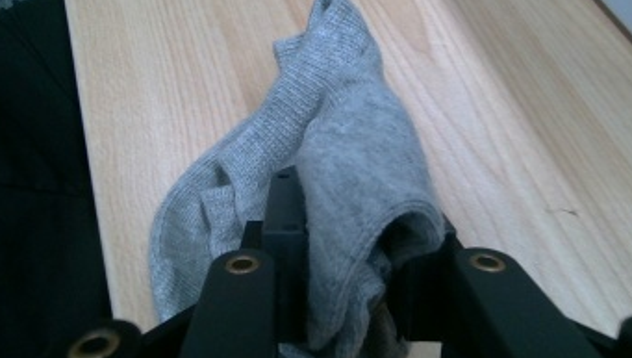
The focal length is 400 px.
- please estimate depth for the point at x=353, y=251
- 0.069 metres
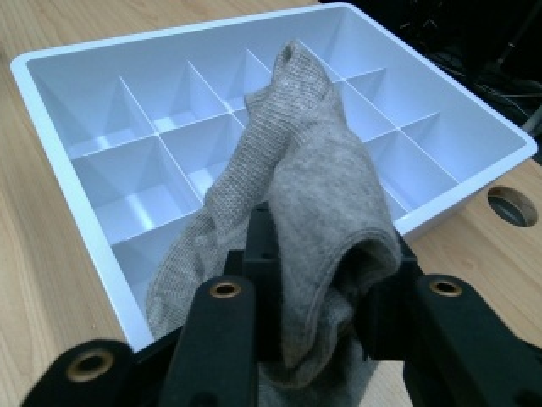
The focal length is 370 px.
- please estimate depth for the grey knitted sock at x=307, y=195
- 0.076 metres
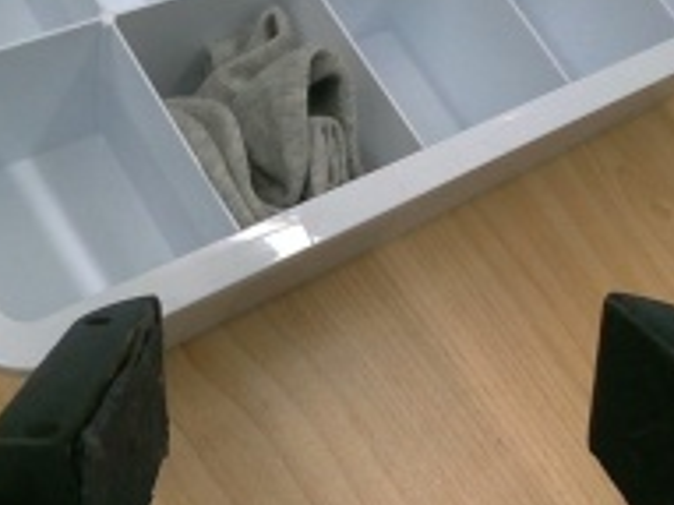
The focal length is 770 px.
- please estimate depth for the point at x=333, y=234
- 0.163 metres
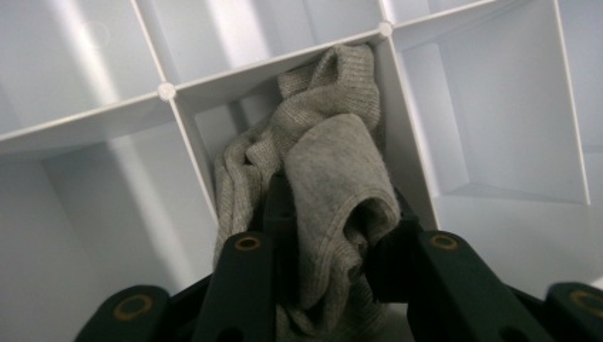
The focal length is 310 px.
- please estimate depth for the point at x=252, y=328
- 0.047 metres
